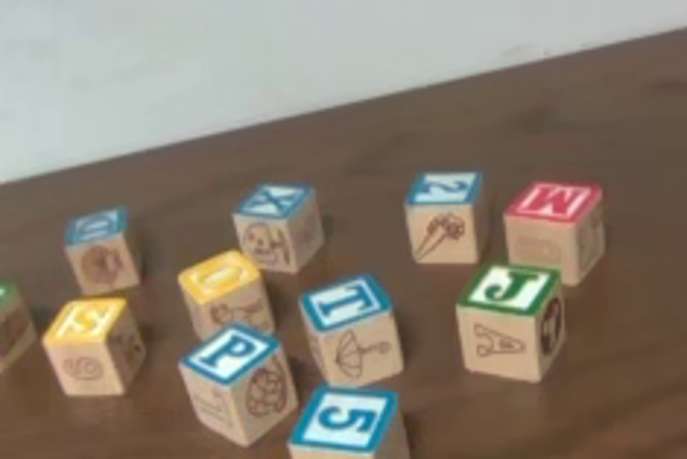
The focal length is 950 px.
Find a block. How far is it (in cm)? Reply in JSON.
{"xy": [346, 437], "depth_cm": 30.2}
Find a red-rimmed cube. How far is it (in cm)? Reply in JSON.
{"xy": [553, 217], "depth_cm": 37.6}
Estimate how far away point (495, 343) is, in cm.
34.6
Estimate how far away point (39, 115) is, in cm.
61.2
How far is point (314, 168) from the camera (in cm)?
54.0
